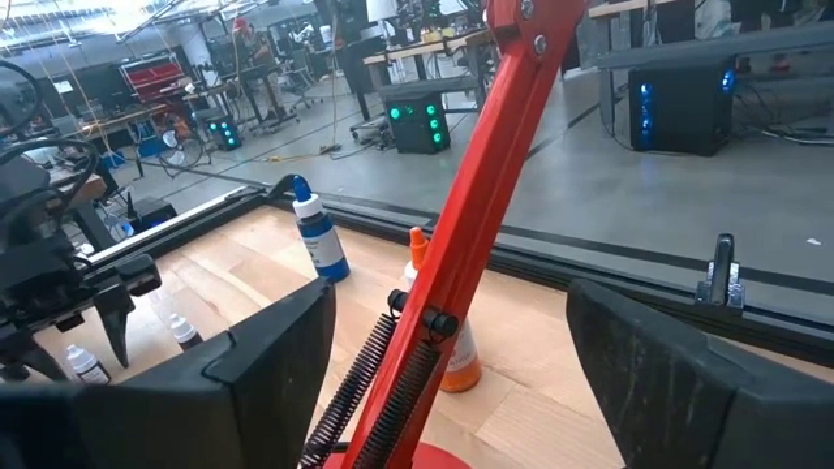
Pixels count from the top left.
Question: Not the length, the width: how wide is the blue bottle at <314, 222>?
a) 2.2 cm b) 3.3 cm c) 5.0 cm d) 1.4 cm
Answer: b) 3.3 cm

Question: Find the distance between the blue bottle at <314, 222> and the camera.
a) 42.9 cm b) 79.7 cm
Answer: a) 42.9 cm

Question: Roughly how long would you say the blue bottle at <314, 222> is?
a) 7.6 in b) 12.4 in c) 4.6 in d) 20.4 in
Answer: c) 4.6 in

